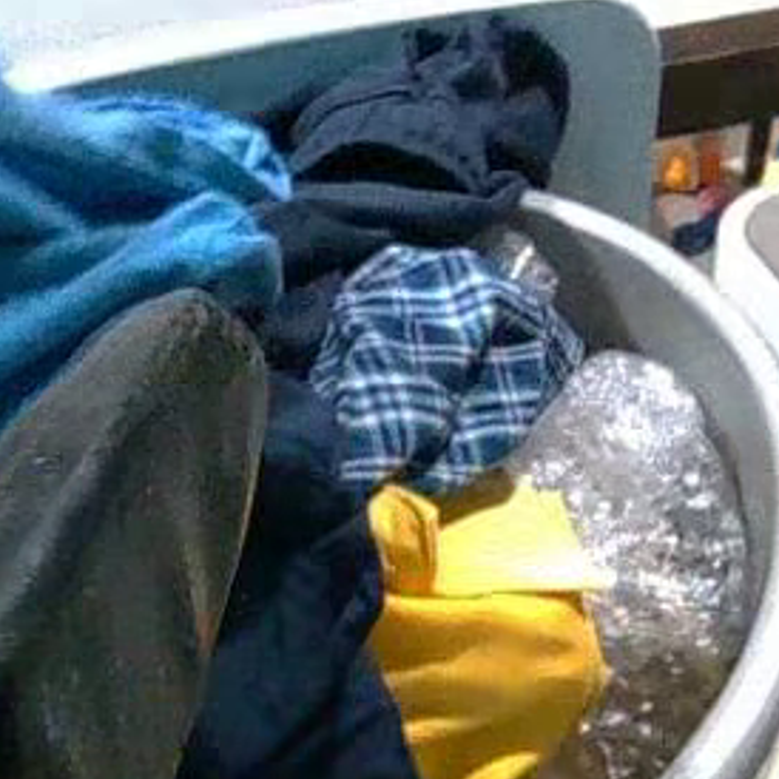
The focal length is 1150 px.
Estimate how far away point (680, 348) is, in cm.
43.1
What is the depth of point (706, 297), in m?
0.427
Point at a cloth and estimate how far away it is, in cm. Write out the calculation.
Location: (439, 365)
Endpoints: (333, 305), (516, 445)
Span in pixels = √((516 - 333)² + (445 - 305)²) = 230 px
Physical span ≈ 7.0 cm
Distance from the camera = focal length · physical span / span in pixels = 1150 · 7.0 / 230 = 35.0 cm
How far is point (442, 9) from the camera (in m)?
0.496
